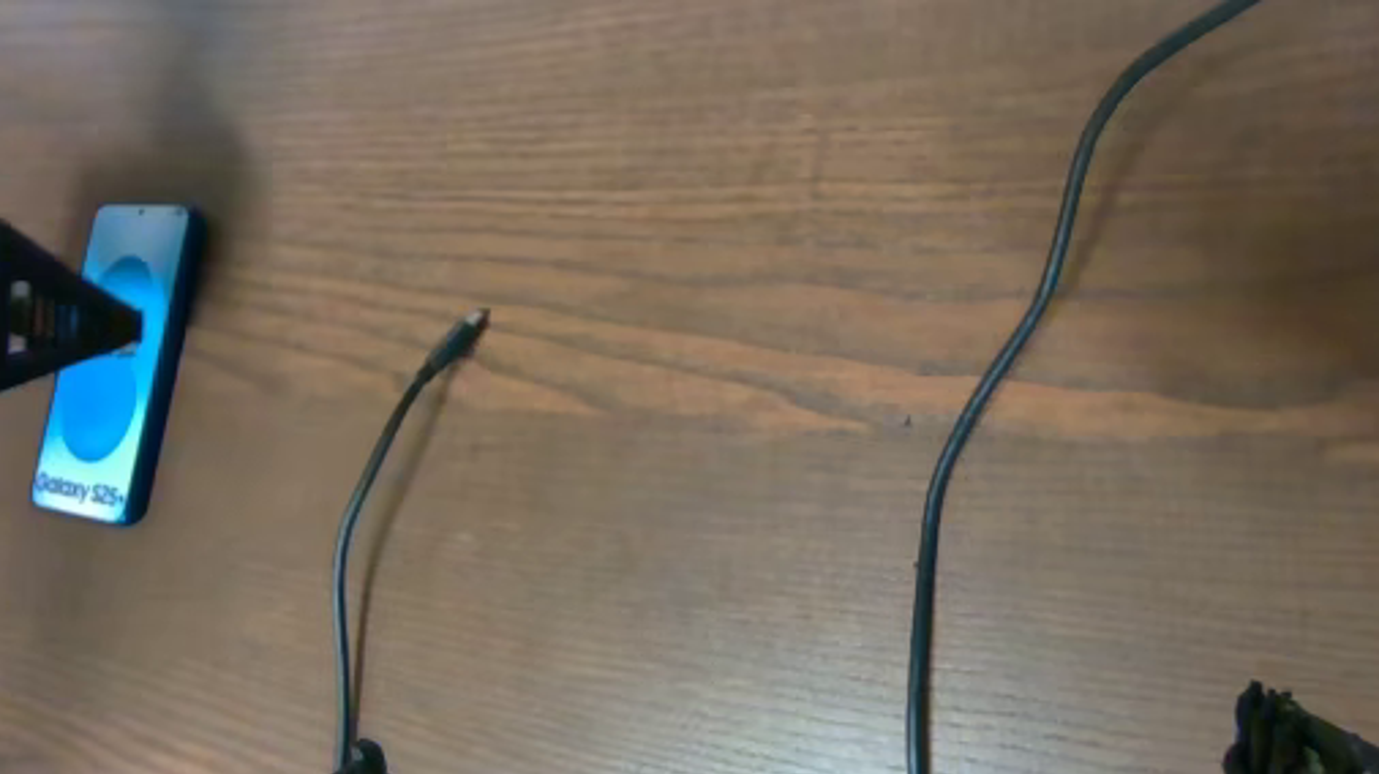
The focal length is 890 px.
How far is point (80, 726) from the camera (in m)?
0.41
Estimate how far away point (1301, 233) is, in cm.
26.2
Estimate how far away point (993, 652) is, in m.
0.28
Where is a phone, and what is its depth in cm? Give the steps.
Location: (145, 243)
Edges: (85, 515), (154, 206)
Size in the image = sqrt((154 - 85)^2 + (515 - 206)^2) = 317 px
Actual size ≈ 15.1 cm
Distance = focal length * actual size / size in the image = 890 * 15.1 / 317 = 42.4 cm
